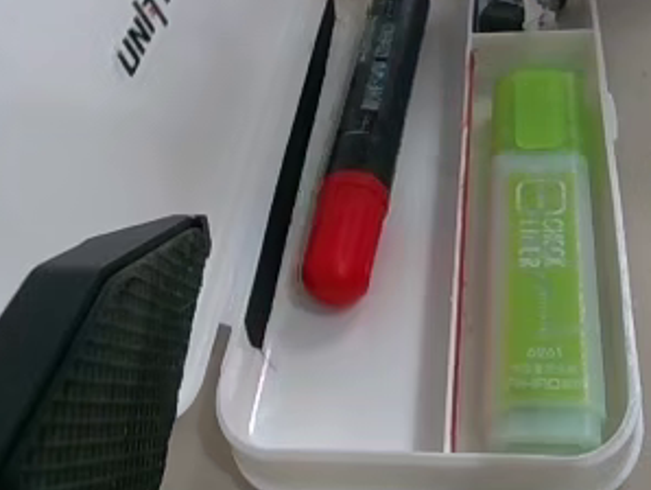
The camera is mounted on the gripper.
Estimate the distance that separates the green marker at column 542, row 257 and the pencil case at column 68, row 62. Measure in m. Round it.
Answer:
0.11 m
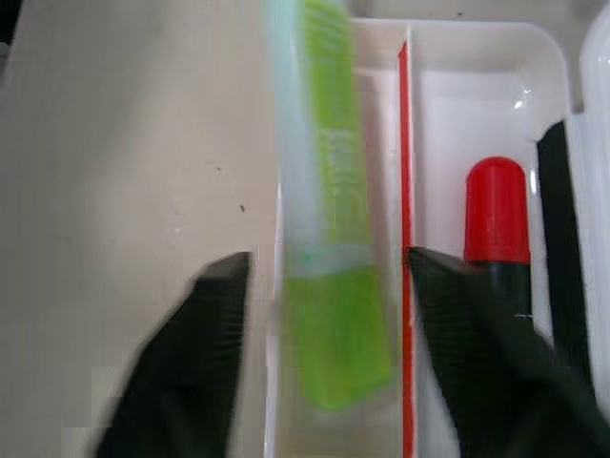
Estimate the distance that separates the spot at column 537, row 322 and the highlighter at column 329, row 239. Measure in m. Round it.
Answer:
0.08 m
